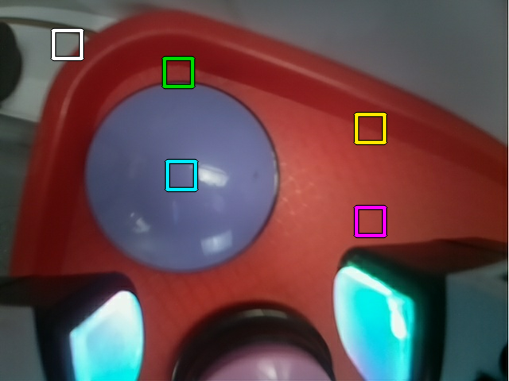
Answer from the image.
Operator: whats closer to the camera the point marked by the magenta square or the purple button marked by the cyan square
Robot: The purple button marked by the cyan square
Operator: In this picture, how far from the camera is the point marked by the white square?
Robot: 13.2 centimeters
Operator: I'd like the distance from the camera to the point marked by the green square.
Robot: 12.8 centimeters
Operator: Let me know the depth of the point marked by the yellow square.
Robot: 14.5 centimeters
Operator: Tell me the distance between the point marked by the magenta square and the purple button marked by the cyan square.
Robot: 11.2 centimeters
